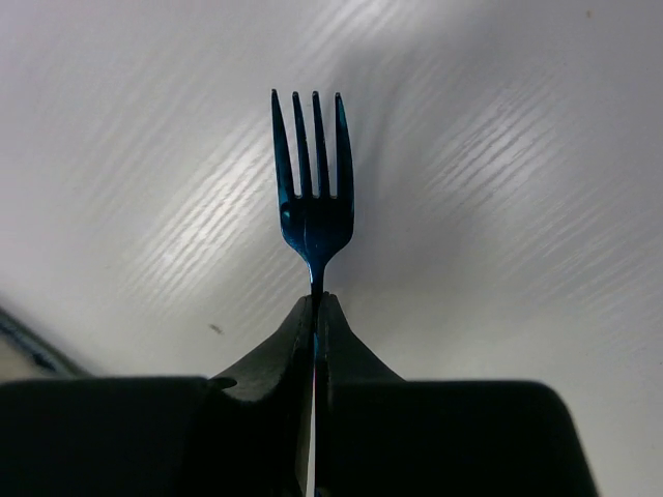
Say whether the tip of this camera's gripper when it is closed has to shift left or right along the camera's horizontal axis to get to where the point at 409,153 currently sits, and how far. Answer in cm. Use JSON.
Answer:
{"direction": "right", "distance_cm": 3.1}

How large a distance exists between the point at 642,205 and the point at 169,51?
0.547ft

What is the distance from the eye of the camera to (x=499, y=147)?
0.14 m

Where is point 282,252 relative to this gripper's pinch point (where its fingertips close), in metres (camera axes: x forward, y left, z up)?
(0.008, 0.014, 0.019)

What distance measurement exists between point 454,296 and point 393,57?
8.9cm

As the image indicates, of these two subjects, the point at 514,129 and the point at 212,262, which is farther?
the point at 212,262

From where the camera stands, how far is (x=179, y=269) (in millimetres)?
165

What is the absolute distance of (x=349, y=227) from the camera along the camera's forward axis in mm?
137

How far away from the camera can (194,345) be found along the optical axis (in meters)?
0.18

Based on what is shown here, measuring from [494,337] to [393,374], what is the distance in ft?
0.32

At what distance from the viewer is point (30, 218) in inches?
6.32

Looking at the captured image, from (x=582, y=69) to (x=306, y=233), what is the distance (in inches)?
3.90

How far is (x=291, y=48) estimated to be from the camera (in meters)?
0.13

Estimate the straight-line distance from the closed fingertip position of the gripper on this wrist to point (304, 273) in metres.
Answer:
0.02

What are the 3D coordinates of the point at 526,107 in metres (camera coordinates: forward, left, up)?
(0.129, -0.061, 0.046)

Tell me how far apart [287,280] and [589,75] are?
12.3 centimetres

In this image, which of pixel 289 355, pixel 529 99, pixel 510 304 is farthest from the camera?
pixel 510 304

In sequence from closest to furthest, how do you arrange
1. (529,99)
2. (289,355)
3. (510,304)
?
(289,355)
(529,99)
(510,304)

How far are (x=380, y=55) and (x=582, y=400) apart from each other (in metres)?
0.16

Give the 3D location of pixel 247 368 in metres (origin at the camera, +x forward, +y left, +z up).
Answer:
(0.083, 0.017, -0.024)

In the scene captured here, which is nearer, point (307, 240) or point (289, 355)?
point (289, 355)

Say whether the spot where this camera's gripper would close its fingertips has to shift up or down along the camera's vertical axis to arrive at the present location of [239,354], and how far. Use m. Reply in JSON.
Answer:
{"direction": "down", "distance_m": 0.026}

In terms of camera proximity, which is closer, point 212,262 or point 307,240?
point 307,240

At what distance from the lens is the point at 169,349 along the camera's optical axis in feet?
0.59

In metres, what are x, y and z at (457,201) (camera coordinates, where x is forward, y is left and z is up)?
(0.144, -0.043, 0.018)

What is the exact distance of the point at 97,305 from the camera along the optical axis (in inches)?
6.88

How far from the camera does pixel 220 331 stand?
0.575 ft
